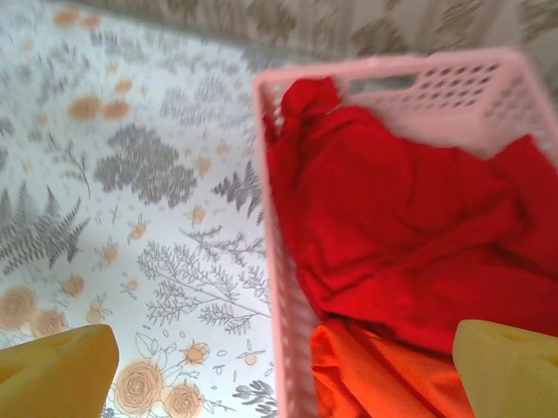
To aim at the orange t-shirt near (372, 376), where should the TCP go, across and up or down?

5.7 centimetres to the right and 11.4 centimetres down

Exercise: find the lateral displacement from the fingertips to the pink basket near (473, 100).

20.6 centimetres to the right

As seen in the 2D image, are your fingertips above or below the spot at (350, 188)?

below

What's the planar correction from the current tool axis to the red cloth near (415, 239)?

11.6 centimetres to the right and 7.6 centimetres down

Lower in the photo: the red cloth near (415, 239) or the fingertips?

the fingertips

